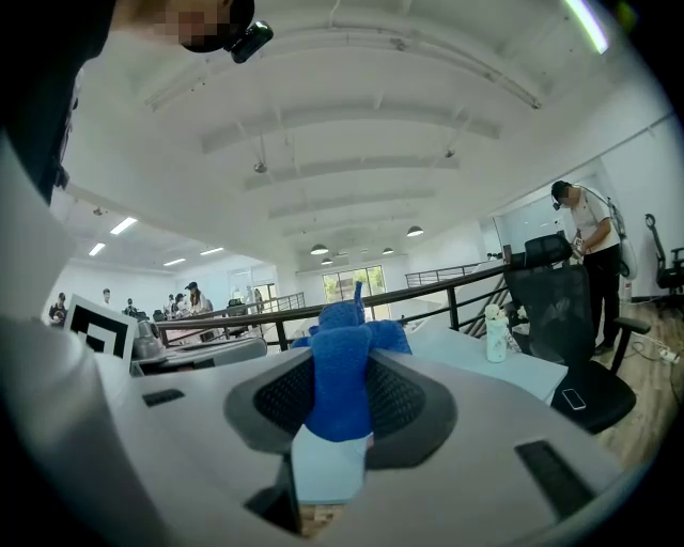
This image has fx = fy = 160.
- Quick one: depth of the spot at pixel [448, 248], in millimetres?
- 5024 millimetres
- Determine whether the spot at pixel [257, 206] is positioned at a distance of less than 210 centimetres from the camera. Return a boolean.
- false
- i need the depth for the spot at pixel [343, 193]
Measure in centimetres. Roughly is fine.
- 457 centimetres
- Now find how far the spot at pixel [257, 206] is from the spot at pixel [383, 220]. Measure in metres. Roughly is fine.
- 4.54 metres
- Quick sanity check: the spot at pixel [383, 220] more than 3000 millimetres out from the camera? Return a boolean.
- true
